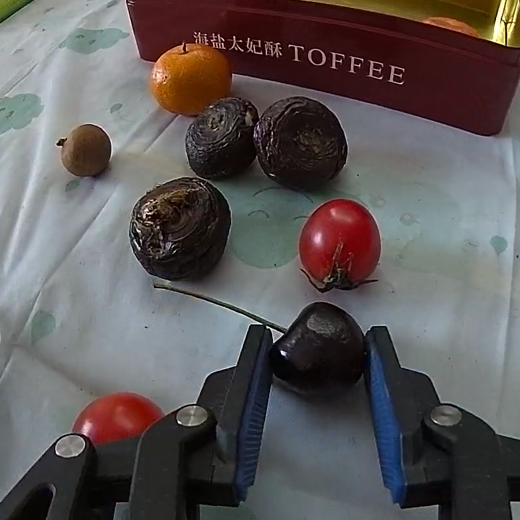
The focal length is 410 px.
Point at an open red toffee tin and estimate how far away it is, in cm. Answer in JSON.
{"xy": [320, 76], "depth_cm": 20.4}
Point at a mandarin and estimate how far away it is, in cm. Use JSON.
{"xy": [190, 80], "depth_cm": 17.7}
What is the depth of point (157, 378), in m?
0.121
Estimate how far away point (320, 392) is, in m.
0.110
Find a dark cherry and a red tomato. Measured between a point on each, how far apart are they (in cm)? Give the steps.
Dark cherry: pixel (320, 346), depth ≈ 10.9 cm
Red tomato: pixel (340, 239), depth ≈ 12.6 cm
Offset in the image plane ≈ 3.0 cm
Depth offset = 12.6 − 10.9 = 1.7 cm
Distance = √(offset in the image plane² + depth offset²) = √(3.0² + 1.7²) = 3.4 cm
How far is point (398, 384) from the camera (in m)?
0.089
